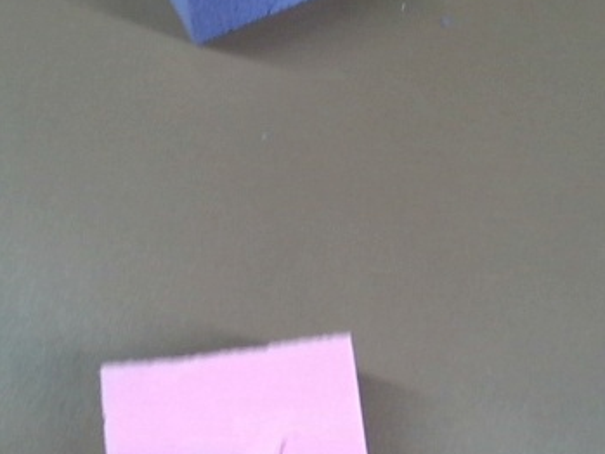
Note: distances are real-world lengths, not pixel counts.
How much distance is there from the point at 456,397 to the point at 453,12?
0.456 feet

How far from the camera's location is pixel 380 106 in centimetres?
24.2

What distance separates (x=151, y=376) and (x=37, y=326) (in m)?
0.078

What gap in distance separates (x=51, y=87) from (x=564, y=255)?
18.5cm

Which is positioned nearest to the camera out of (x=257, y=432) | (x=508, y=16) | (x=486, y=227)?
(x=257, y=432)

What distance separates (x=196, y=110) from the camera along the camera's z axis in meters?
0.236

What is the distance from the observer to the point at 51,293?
8.46 inches

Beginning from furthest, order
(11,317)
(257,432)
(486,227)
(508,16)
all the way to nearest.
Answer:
(508,16) → (486,227) → (11,317) → (257,432)

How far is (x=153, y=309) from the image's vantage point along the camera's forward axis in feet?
0.708

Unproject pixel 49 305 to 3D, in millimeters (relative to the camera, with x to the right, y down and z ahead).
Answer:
(-81, 25, 214)

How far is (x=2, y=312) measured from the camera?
21.2 cm

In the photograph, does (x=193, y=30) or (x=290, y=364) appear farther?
(x=193, y=30)

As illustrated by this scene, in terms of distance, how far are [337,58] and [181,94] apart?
5.6cm

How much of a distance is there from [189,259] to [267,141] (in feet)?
0.160

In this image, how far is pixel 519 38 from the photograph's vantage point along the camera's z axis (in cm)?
25.4

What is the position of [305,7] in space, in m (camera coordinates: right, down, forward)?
(0.001, -0.078, 0.251)

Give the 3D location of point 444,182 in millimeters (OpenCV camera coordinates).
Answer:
(49, -15, 236)

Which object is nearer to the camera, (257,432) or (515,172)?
(257,432)

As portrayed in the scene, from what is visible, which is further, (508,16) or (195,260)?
(508,16)

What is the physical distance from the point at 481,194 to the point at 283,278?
75 mm

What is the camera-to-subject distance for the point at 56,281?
216 mm

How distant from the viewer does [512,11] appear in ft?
0.842

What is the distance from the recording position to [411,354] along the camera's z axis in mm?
218
